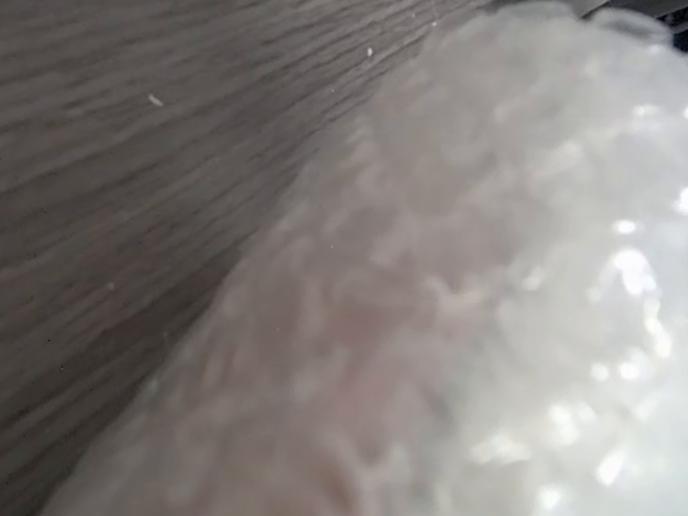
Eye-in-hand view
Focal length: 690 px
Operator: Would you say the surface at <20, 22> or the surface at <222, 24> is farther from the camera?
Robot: the surface at <222, 24>
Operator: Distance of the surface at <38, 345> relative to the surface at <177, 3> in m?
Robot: ~0.048 metres
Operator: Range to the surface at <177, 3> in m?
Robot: ~0.094 metres
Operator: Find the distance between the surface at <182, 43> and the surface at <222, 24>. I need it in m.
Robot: ~0.009 metres
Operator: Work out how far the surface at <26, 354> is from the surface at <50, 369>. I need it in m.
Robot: ~0.005 metres
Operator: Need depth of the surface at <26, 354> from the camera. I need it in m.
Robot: ~0.083 metres
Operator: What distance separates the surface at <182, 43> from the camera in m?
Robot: ~0.096 metres
